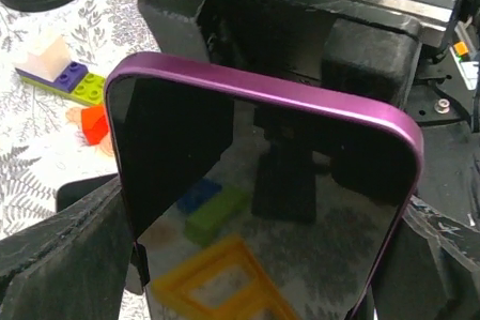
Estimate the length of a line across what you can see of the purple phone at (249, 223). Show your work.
Physical span ≈ 6.7 cm
Opposite edges: (123, 195), (381, 252)
Span in pixels = √((381 − 123)² + (252 − 195)²) = 264 px
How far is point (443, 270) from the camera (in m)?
0.08
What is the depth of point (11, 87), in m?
0.46
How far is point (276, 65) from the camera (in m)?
0.15
